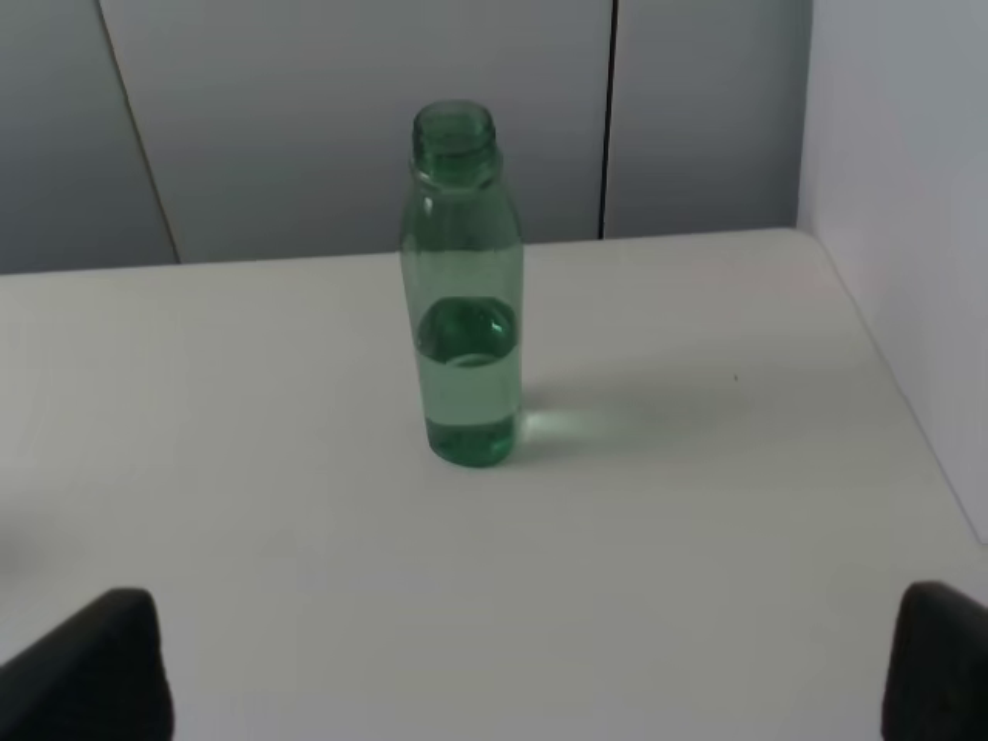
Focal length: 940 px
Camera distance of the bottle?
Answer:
Approximately 49.5 centimetres
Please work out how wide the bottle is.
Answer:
Approximately 6.3 centimetres
